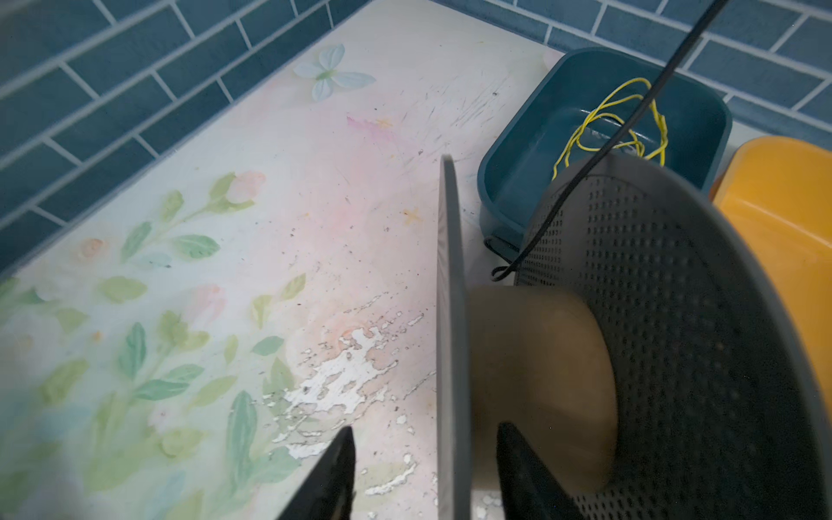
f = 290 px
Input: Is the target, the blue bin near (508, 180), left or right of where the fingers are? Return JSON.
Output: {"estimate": "right"}
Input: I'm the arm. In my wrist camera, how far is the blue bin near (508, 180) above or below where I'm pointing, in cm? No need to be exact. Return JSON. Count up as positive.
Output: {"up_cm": 3}
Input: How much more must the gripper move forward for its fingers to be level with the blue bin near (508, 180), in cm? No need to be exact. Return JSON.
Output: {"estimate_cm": 26}
